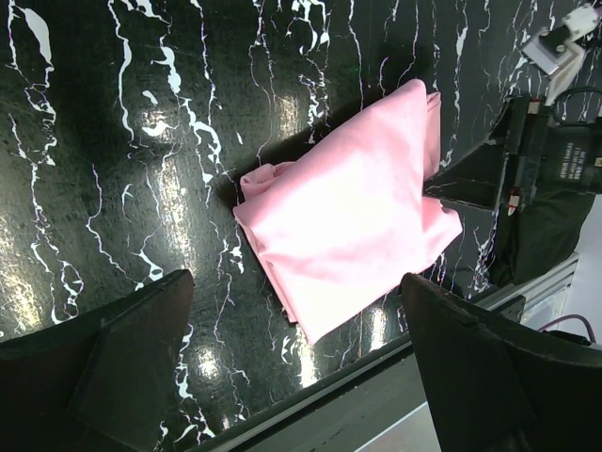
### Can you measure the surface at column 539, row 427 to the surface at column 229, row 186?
Just about 25.6 cm.

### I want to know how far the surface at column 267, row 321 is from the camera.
Roughly 36.0 cm.

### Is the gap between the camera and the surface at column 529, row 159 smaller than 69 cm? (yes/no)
Yes

